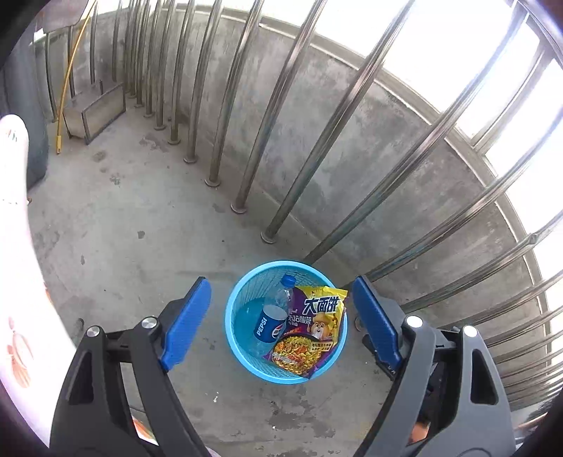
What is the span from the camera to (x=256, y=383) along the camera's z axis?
464mm

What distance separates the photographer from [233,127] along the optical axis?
28.86 inches

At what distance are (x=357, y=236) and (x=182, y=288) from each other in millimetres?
543

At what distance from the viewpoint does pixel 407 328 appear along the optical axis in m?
0.07

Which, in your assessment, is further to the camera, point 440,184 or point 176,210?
point 176,210

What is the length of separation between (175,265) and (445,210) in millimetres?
740

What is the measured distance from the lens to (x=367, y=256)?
26.21 inches

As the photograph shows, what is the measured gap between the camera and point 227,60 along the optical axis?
1.833 ft

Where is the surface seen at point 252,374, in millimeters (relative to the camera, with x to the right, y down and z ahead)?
(-82, 401, 476)

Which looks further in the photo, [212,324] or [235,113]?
[235,113]

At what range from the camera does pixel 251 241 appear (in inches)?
27.24

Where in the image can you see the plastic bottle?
(273, 318)

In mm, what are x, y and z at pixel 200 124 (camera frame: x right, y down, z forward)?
(-359, -438, 828)

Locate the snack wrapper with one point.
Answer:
(310, 332)

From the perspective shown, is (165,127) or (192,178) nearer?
(192,178)

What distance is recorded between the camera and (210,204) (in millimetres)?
712

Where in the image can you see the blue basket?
(246, 366)

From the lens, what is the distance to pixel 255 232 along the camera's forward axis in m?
0.71

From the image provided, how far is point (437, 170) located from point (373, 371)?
0.66m

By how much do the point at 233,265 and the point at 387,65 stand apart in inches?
26.30
